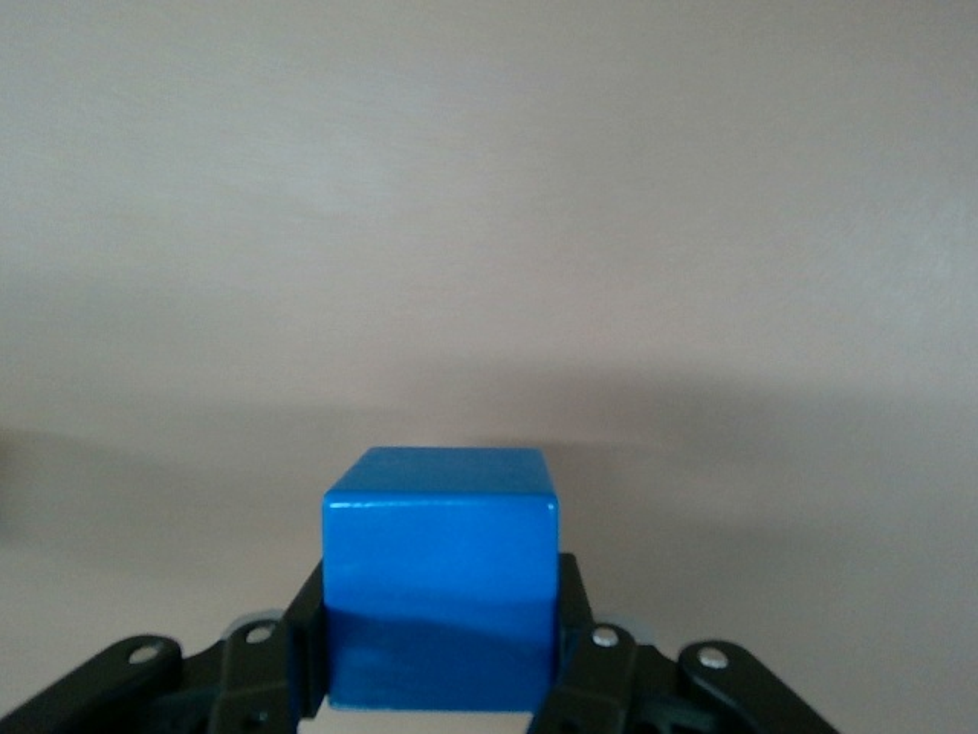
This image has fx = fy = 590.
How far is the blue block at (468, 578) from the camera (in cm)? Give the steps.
Real size ≈ 5.1 cm
Edge pixels: (325, 577), (557, 580)
Size in pixels = √((557 − 325)² + (580 − 577)²) = 232 px
Distance = focal length × real size / size in pixels = 590 × 5.1 / 232 = 13.0 cm
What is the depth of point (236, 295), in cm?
25.5
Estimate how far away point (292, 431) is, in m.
0.263
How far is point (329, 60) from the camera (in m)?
0.238
